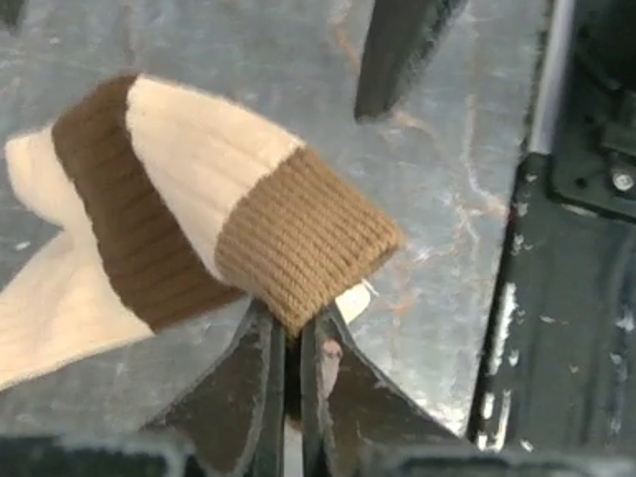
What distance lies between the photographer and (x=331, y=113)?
0.38 metres

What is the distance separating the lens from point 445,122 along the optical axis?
1.270 feet

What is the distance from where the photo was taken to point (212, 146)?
0.14 metres

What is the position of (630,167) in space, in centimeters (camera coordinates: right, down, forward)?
(16.4, -3.8, 37.6)

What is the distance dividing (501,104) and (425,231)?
91 mm

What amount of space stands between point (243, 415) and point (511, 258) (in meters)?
0.30

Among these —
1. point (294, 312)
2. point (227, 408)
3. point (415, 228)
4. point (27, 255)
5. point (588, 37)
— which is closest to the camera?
point (227, 408)

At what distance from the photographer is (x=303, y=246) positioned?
12.2cm

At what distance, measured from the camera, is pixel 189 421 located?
8.1 cm

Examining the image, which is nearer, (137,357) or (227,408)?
(227,408)

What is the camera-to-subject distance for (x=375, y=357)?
1.107ft

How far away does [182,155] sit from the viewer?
5.60 inches

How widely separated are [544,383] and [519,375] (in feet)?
0.04

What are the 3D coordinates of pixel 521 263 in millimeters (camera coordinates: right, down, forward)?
(102, 12, 361)

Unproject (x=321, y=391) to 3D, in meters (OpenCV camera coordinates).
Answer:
(0.000, 0.019, 0.091)

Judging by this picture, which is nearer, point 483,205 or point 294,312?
point 294,312

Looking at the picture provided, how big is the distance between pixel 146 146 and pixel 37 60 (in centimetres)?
26.2

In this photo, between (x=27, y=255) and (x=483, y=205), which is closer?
(x=27, y=255)

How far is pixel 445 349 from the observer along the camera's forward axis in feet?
1.12

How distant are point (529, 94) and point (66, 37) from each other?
0.26m

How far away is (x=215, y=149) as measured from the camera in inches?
5.45

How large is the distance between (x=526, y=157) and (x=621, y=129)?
5.1 cm

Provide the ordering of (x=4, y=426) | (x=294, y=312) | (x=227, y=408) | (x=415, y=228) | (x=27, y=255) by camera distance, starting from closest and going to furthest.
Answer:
(x=227, y=408), (x=294, y=312), (x=4, y=426), (x=27, y=255), (x=415, y=228)
